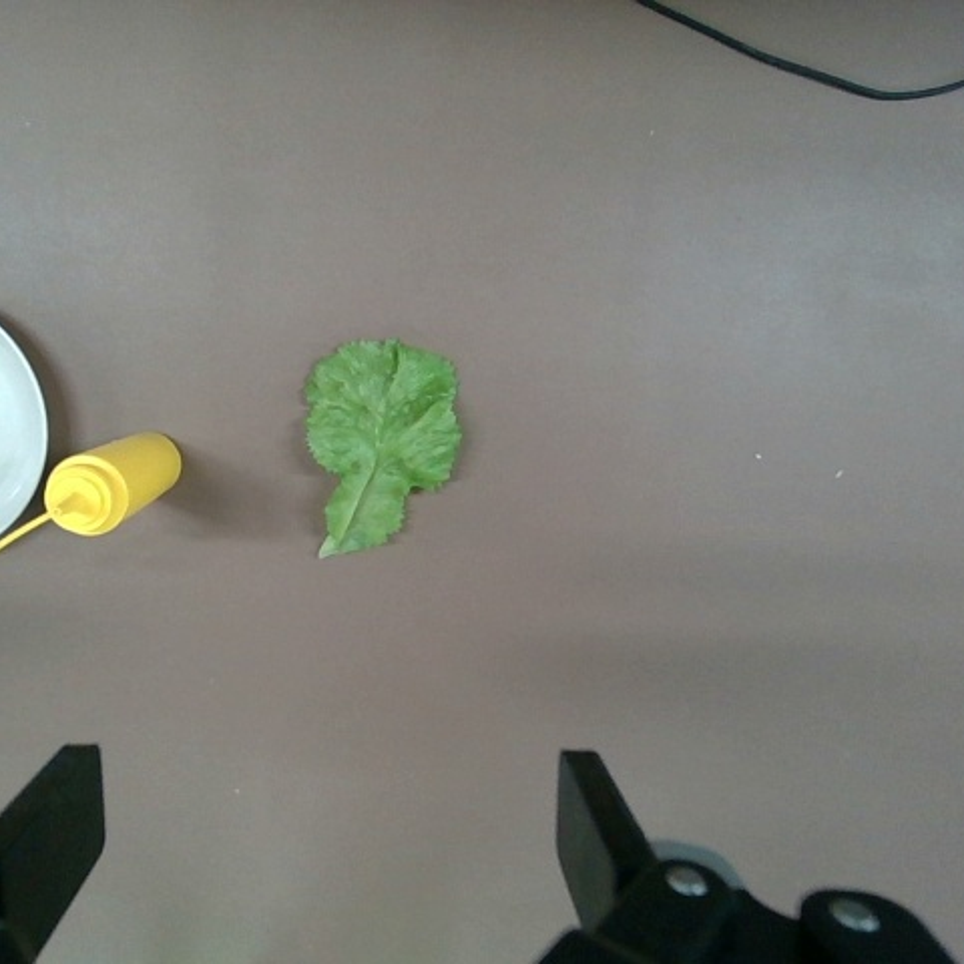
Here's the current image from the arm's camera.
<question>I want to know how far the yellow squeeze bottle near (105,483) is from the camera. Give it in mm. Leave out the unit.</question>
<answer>437</answer>
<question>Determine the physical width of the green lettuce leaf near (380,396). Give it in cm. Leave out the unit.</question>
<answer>10.6</answer>
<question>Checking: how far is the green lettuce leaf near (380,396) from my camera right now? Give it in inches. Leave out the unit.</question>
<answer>22.0</answer>
